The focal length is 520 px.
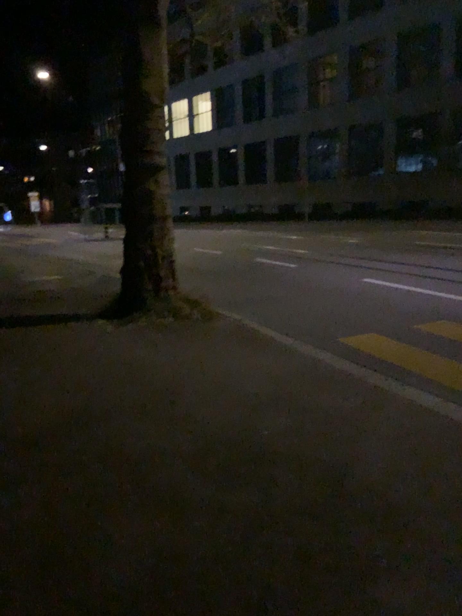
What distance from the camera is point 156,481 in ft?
9.49

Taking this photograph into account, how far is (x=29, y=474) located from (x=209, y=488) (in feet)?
3.51

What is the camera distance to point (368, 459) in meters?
3.15

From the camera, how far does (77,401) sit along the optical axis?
13.4 ft

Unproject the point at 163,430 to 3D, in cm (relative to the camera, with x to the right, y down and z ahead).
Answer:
(-46, 89, 356)

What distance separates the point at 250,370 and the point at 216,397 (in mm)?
719

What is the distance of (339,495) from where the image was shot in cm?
275

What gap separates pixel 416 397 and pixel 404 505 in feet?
5.53

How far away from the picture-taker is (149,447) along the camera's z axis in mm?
3305

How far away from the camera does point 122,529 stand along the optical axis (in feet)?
8.07

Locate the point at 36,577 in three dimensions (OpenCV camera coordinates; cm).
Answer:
(-81, 115, 214)

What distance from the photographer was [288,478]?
9.62 ft

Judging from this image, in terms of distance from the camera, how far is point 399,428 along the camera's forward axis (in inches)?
142

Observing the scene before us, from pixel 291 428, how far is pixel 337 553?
4.42 feet

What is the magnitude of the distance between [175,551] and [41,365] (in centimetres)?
313

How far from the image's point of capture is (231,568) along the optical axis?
86.6 inches

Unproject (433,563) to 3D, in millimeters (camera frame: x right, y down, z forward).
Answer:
(875, 1127, 2219)
